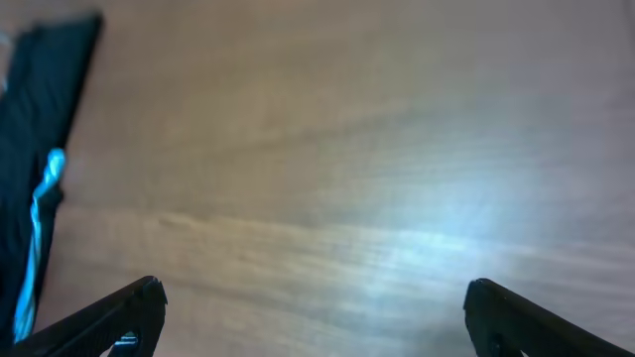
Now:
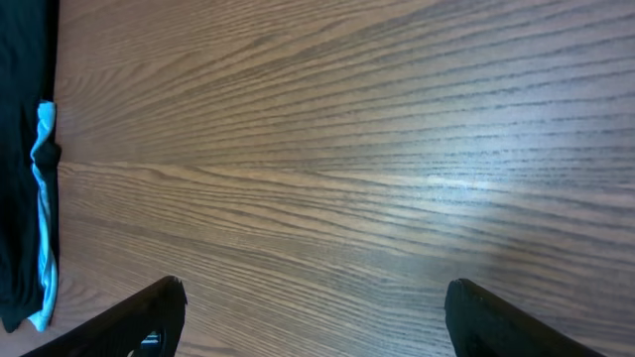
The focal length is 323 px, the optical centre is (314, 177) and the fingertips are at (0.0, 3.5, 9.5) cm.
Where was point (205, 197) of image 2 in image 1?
[210, 244]
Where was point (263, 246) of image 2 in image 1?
[261, 287]
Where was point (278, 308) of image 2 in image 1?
[271, 343]
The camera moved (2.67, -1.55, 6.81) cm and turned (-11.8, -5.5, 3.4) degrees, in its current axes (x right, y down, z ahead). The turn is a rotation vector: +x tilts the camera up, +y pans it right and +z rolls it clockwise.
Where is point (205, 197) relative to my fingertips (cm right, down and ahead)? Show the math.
In image 1: (210, 244)
Lens distortion: small
With the camera's turn undone = (210, 244) rotated by (11.8, 5.5, -3.4) degrees = (247, 181)
Disparity in x = 247 - 205 = 42 px
Pixels from centre = 247 - 314 = -67 px
Depth = (focal length * move right - pixels from centre * move ahead) / disparity = (323 * 2.67 - (-67) * 6.81) / 42 = (862.41 - (-456.27)) / 42 = 1318.68 / 42 = 31.4 cm
Right of the camera = (x - centre x) * depth / focal length = (205 - 314) * 31.4 / 323 = -10.6 cm
Down from the camera = (y - centre y) * depth / focal length = (197 - 177) * 31.4 / 323 = 1.9 cm
From the fingertips = (right, down, depth) - fingertips = (-10.6, 1.9, 31.4) - (0.0, 3.5, 9.5) = (-10.6, -1.6, 21.9) cm
Between the fingers? no
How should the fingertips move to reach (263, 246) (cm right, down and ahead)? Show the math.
In image 1: (261, 287)
Lens distortion: small
With the camera's turn undone = (261, 287) rotated by (11.8, 5.5, -3.4) degrees = (299, 218)
Disparity in x = 299 - 263 = 36 px
Pixels from centre = 299 - 314 = -15 px
Depth = (focal length * move right - pixels from centre * move ahead) / disparity = (323 * 2.67 - (-15) * 6.81) / 36 = (862.41 - (-102.15)) / 36 = 964.56 / 36 = 26.8 cm
Right of the camera = (x - centre x) * depth / focal length = (263 - 314) * 26.8 / 323 = -4.2 cm
Down from the camera = (y - centre y) * depth / focal length = (246 - 177) * 26.8 / 323 = 5.7 cm
From the fingertips = (right, down, depth) - fingertips = (-4.2, 5.7, 26.8) - (0.0, 3.5, 9.5) = (-4.2, 2.2, 17.3) cm
Between the fingers? no
